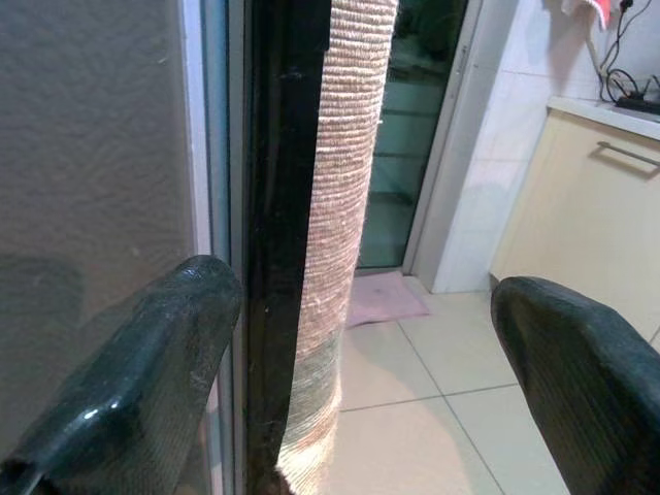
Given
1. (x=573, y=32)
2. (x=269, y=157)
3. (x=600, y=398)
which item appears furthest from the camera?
(x=573, y=32)

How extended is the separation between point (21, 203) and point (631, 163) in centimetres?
120.8

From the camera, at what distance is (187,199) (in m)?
0.104

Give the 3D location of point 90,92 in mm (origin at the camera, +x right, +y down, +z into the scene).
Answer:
(-50, -33, 86)

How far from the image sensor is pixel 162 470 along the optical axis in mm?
67

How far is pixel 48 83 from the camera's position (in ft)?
0.271

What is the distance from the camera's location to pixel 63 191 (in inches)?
3.70

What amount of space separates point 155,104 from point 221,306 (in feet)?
0.153

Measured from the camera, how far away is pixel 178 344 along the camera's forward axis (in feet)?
0.223

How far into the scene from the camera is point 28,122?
8.5cm

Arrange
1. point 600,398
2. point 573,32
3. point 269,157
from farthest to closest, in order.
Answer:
1. point 573,32
2. point 269,157
3. point 600,398

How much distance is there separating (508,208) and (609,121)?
1.161ft

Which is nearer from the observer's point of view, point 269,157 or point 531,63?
point 269,157

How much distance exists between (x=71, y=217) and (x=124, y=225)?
11 millimetres

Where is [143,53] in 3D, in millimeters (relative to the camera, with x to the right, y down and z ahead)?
(-38, -40, 84)

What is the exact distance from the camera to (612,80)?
43.35 inches

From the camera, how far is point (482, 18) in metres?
1.071

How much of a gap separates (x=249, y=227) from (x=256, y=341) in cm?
3.4

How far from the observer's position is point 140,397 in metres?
0.058

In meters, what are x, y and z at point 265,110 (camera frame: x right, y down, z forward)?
(-0.014, -0.030, 0.089)

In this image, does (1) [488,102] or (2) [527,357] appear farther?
(1) [488,102]

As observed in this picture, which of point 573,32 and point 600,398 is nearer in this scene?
point 600,398

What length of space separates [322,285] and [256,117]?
1.89 inches
